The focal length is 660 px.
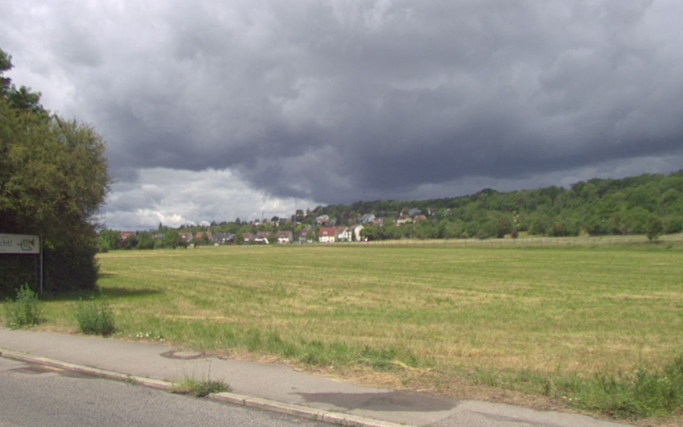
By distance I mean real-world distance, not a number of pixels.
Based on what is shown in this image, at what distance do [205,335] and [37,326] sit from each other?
3.68m

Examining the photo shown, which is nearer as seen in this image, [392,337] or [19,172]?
[392,337]

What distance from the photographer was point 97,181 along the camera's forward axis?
2689 cm

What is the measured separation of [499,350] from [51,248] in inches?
824

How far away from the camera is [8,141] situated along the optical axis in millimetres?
22845

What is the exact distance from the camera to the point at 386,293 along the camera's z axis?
29.1m

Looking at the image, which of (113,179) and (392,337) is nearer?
(392,337)

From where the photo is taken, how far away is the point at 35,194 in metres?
23.4

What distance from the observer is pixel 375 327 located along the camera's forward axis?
13196mm

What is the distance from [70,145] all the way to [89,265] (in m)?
5.14

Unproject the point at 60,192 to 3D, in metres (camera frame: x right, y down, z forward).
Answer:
(-10.50, -0.76, 23.58)

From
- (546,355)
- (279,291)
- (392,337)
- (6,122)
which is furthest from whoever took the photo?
(279,291)

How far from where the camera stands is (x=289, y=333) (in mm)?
12516

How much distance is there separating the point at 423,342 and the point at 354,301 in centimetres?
1396

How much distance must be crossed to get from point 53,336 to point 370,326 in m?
6.14

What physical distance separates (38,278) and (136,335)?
16.2 metres

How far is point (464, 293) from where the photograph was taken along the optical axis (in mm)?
29154

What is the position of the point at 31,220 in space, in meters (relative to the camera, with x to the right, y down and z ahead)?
(-11.35, 0.25, 22.94)

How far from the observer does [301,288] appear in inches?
1304

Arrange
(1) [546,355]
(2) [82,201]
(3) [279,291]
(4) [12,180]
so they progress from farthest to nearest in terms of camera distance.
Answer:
(3) [279,291], (2) [82,201], (4) [12,180], (1) [546,355]

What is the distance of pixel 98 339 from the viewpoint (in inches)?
439

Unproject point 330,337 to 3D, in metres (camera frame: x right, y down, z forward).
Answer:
(-0.21, 2.13, 11.77)

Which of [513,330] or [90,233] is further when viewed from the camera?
[90,233]
